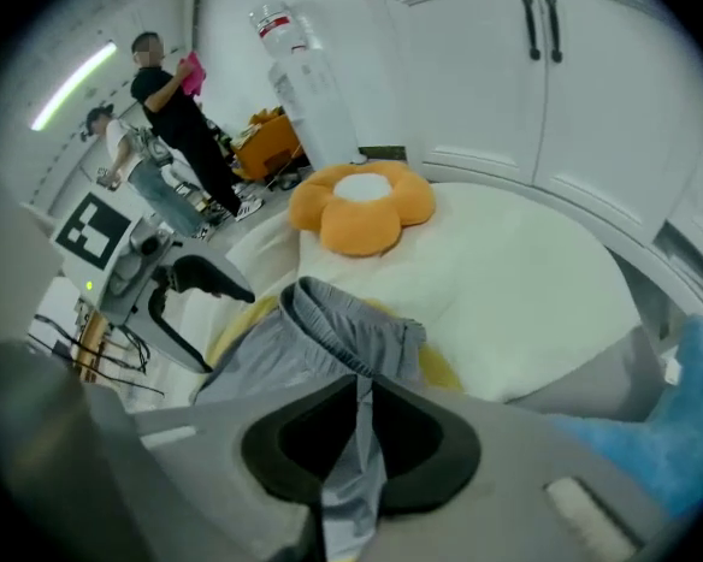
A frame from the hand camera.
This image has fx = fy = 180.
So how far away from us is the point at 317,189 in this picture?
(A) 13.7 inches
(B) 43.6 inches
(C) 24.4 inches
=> A
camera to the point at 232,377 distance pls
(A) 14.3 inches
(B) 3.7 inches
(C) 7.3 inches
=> C
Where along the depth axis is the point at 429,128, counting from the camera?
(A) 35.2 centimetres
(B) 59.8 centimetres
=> A
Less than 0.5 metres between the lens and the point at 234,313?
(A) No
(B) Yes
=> B
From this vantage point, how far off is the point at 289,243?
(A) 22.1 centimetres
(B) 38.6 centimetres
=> B
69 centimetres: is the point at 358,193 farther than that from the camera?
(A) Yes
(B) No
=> B
